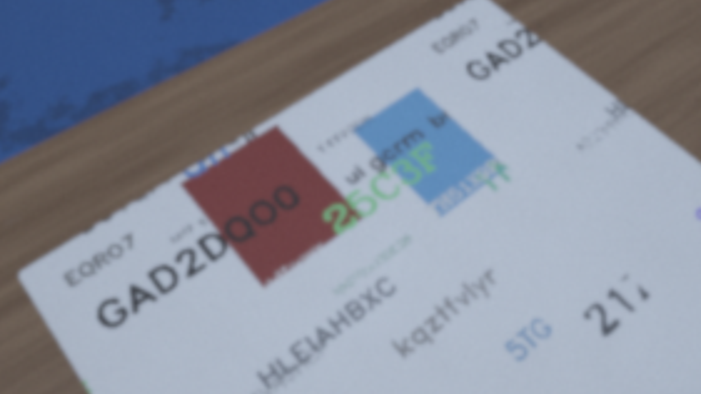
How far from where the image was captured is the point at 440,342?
5.84 inches

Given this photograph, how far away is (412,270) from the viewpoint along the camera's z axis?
16.1 cm

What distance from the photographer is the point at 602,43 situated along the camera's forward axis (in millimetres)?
238

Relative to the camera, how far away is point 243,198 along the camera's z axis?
18.4 centimetres

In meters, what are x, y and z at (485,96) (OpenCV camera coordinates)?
(0.045, -0.032, 0.190)

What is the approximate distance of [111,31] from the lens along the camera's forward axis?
286 mm

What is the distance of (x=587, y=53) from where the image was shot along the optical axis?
23.7cm

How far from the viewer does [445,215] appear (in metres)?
0.169

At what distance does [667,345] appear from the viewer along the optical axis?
0.136m

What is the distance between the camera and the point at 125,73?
0.271 m
